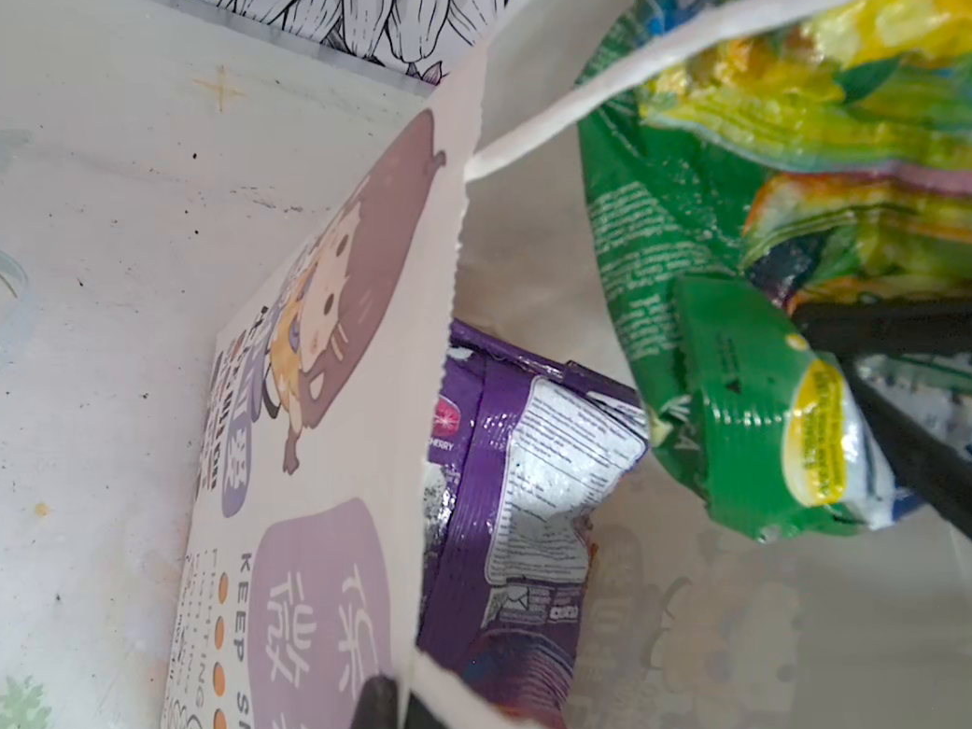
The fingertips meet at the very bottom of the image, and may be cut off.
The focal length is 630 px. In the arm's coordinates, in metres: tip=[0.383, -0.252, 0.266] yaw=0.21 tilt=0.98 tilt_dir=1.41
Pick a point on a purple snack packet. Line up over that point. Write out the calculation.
Purple snack packet: pixel (506, 514)
Going straight down, the gripper lands at: (296, 704)
Offset right in the picture ≈ 0.068 m
Offset up in the picture ≈ 0.044 m
Picture right, in the arm's axes = (cos(yaw), sin(yaw)) = (cos(0.21), sin(0.21)) = (0.978, 0.208)
Picture up, in the arm's axes = (-sin(yaw), cos(yaw)) = (-0.208, 0.978)
Move = offset right × picture right + offset up × picture up = 0.068 × (0.978, 0.208) + 0.044 × (-0.208, 0.978) = (0.057, 0.057) m
New position = tip + move = (0.383, -0.252) + (0.057, 0.057) = (0.440, -0.195) m
Length of the move = √(0.057² + 0.057²) = 0.081 m
Lined up before the move (within 0.02 m)? 0.081 ≥ 0.02, so no
